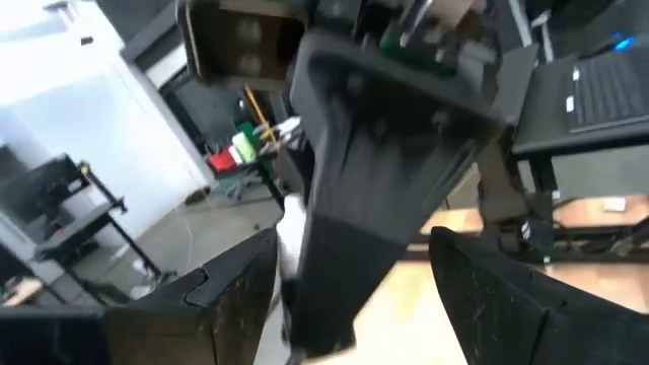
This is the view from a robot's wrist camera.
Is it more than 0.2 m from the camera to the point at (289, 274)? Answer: No
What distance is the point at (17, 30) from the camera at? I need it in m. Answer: 3.77 m
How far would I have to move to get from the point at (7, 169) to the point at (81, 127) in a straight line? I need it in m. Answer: 0.92 m
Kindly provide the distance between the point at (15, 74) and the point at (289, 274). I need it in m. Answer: 5.34 m
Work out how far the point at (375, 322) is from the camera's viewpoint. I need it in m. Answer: 0.66 m
